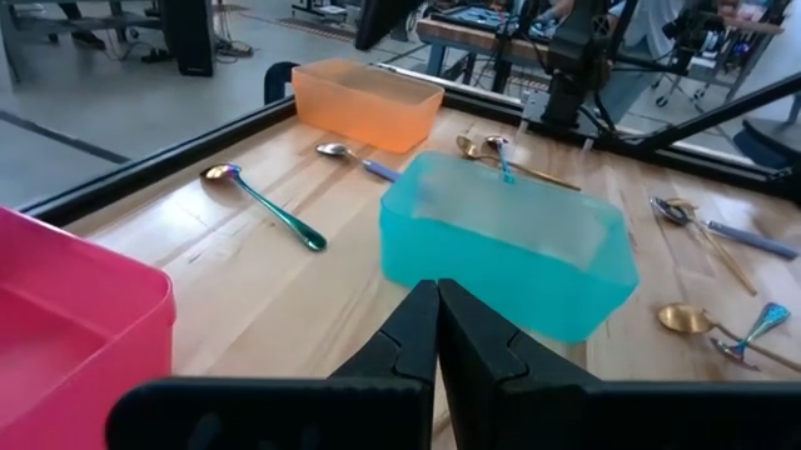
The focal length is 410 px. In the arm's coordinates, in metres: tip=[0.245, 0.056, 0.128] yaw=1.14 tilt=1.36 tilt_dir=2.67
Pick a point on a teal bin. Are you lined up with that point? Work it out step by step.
Teal bin: at (507, 263)
Spot straight below the gripper: below the picture
Gap right in the picture ≈ 0.075 m
Gap up in the picture ≈ 0.140 m
Picture right, in the arm's axes = (cos(yaw), sin(yaw)) = (cos(1.14), sin(1.14)) = (0.418, 0.909)
Picture up, in the arm's axes = (-sin(yaw), cos(yaw)) = (-0.909, 0.418)
Move = gap right × picture right + gap up × picture up = 0.075 × (0.418, 0.909) + 0.140 × (-0.909, 0.418) = (-0.096, 0.127) m
Goal = tip + move = (0.245, 0.056) + (-0.096, 0.127) = (0.149, 0.183) m
Distance to move = √((-0.096)² + 0.127²) = 0.159 m
Lined up (within 0.02 m)? 0.159 ≥ 0.02, so no
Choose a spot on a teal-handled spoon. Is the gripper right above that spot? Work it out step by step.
Teal-handled spoon: at (220, 173)
Spot straight below the gripper: below the picture
Gap right in the picture ≈ -0.173 m
Gap up in the picture ≈ 0.284 m
Picture right, in the arm's axes = (cos(yaw), sin(yaw)) = (cos(1.14), sin(1.14)) = (0.418, 0.909)
Picture up, in the arm's axes = (-sin(yaw), cos(yaw)) = (-0.909, 0.418)
Move = gap right × picture right + gap up × picture up = -0.173 × (0.418, 0.909) + 0.284 × (-0.909, 0.418) = (-0.330, -0.039) m
Goal = tip + move = (0.245, 0.056) + (-0.330, -0.039) = (-0.085, 0.017) m
Distance to move = √((-0.330)² + (-0.039)²) = 0.332 m
Lined up (within 0.02 m)? 0.332 ≥ 0.02, so no
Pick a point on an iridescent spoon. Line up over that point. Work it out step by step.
Iridescent spoon: at (774, 314)
Spot straight below the gripper: below the picture
Gap right in the picture ≈ 0.350 m
Gap up in the picture ≈ 0.182 m
Picture right, in the arm's axes = (cos(yaw), sin(yaw)) = (cos(1.14), sin(1.14)) = (0.418, 0.909)
Picture up, in the arm's axes = (-sin(yaw), cos(yaw)) = (-0.909, 0.418)
Move = gap right × picture right + gap up × picture up = 0.350 × (0.418, 0.909) + 0.182 × (-0.909, 0.418) = (-0.019, 0.394) m
Goal = tip + move = (0.245, 0.056) + (-0.019, 0.394) = (0.226, 0.450) m
Distance to move = √((-0.019)² + 0.394²) = 0.394 m
Lined up before moving (within 0.02 m)? 0.394 ≥ 0.02, so no
